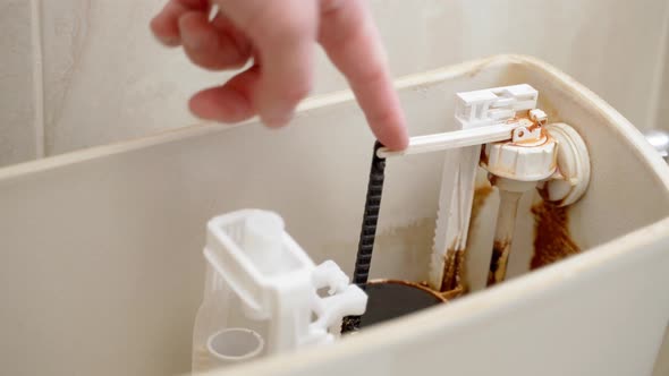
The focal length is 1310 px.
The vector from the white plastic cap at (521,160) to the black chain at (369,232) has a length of 95 millimetres.
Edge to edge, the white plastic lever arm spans 9 millimetres.
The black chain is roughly 8 millimetres across.
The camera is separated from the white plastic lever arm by 691 millimetres.
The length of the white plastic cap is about 41 millimetres.
